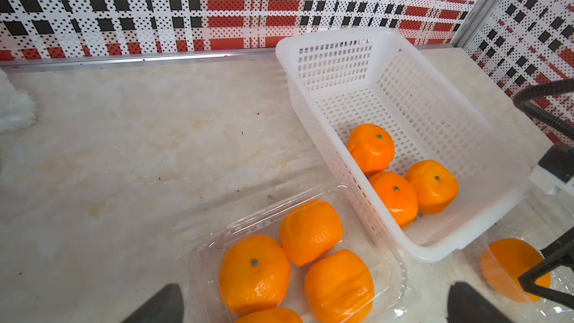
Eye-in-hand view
fingertips to the small round bright-orange fruit at (311, 226) along approach axis ... 6.5 in
remaining gripper advance to the orange at (255, 272) ... 4.8 in
lateral gap from the gripper to the small round bright-orange fruit at (311, 226) ... Left: 0.1 in
